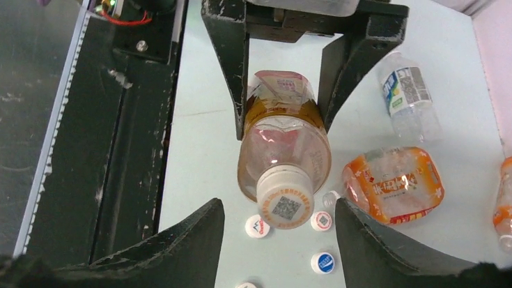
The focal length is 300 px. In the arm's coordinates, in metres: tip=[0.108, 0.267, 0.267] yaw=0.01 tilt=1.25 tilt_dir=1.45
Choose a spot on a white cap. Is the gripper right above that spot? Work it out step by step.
White cap: pixel (284, 185)
Spot straight below the gripper: (278, 203)
Offset right in the picture ≈ 0.001 m
Offset up in the picture ≈ 0.008 m
Picture right, in the arm's axes = (cos(yaw), sin(yaw)) = (cos(0.01), sin(0.01)) = (1.000, 0.010)
Picture up, in the arm's axes = (-sin(yaw), cos(yaw)) = (-0.010, 1.000)
Move = offset right × picture right + offset up × picture up = 0.001 × (1.000, 0.010) + 0.008 × (-0.010, 1.000) = (0.001, 0.008) m
New position = tip + move = (0.108, 0.267) + (0.001, 0.008) = (0.109, 0.275) m
Distance to move = √(0.001² + 0.008²) = 0.008 m
Lined up (within 0.02 m)? 0.008 < 0.02, so yes
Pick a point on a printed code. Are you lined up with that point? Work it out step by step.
Printed code: pixel (286, 208)
Spot straight below the gripper: (278, 203)
Offset right in the picture ≈ 0.005 m
Offset up in the picture ≈ -0.002 m
Picture right, in the arm's axes = (cos(yaw), sin(yaw)) = (cos(0.01), sin(0.01)) = (1.000, 0.010)
Picture up, in the arm's axes = (-sin(yaw), cos(yaw)) = (-0.010, 1.000)
Move = offset right × picture right + offset up × picture up = 0.005 × (1.000, 0.010) + (-0.002) × (-0.010, 1.000) = (0.005, -0.002) m
New position = tip + move = (0.108, 0.267) + (0.005, -0.002) = (0.113, 0.265) m
Distance to move = √(0.005² + (-0.002)²) = 0.005 m
Lined up (within 0.02 m)? 0.005 < 0.02, so yes
